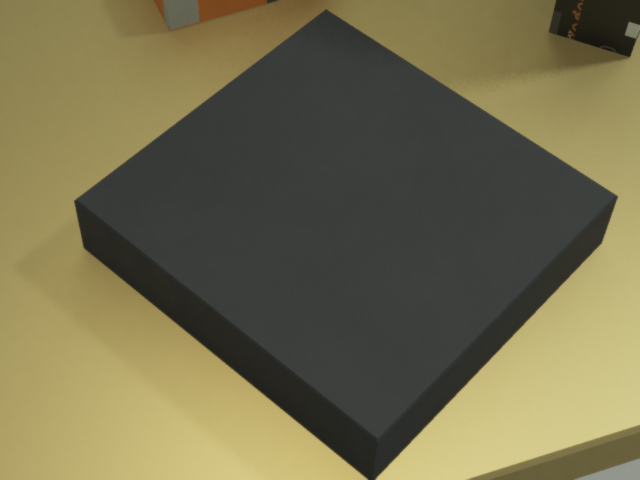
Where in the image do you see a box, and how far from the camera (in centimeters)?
(346, 235), 48.8 centimeters

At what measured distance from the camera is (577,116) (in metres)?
0.57

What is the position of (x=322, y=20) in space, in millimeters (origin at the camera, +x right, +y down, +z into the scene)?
(1, -96, 557)

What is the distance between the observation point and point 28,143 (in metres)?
0.55

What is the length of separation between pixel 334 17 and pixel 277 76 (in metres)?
0.04

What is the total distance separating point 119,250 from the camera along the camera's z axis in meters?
0.49

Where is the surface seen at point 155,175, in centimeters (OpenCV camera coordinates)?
(-6.5, -2.5, 50.3)

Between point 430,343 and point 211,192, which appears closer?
point 430,343

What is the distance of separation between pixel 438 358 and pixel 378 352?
0.02m

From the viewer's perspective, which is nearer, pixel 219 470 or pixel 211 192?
pixel 219 470

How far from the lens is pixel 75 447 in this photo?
1.533 ft

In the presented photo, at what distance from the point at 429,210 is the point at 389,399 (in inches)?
3.39

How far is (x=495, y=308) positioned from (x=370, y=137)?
9.4 centimetres

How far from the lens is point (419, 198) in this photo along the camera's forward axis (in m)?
0.50

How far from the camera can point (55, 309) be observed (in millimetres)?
503

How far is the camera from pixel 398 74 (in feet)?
1.77

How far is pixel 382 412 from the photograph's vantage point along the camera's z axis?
17.42 inches

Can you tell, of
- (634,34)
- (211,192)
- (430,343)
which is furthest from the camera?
(634,34)
